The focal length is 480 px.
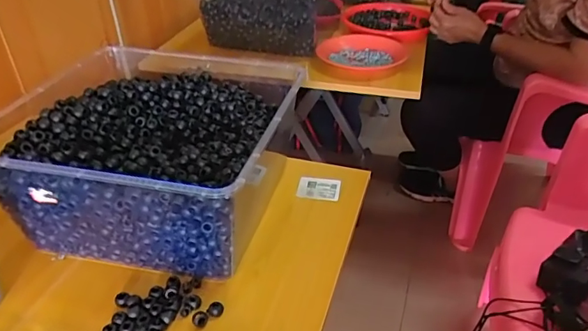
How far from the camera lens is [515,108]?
1.038 m

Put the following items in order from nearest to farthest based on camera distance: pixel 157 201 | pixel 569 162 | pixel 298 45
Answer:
pixel 157 201
pixel 569 162
pixel 298 45

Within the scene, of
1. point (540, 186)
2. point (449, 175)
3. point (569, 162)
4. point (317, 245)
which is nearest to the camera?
point (317, 245)

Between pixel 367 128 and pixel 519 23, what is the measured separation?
0.825 meters

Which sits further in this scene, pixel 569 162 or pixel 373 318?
pixel 373 318

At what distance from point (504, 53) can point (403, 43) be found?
23.0 centimetres

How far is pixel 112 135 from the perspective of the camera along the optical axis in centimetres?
58.8

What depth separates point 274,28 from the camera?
1.045m

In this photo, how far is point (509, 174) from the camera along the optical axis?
61.93 inches

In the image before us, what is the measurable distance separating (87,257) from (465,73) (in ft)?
2.963

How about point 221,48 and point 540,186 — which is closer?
point 221,48

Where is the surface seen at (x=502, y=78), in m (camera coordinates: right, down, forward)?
(0.494, -0.205, 1.117)

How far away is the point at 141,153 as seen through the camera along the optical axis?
571 mm

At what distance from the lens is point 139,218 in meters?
0.498

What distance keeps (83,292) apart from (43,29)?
21.18 inches

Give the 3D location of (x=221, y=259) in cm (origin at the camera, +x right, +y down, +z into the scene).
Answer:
(-7.6, 10.1, 51.7)

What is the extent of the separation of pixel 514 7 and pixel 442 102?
45.8 cm

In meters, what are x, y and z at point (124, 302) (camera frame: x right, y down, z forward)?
(-0.176, 0.144, 0.509)

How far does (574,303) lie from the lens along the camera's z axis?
0.708 meters

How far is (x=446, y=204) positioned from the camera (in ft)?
4.607

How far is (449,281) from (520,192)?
2.083 feet

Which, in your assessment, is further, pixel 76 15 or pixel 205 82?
pixel 76 15

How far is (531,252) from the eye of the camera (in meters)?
0.819
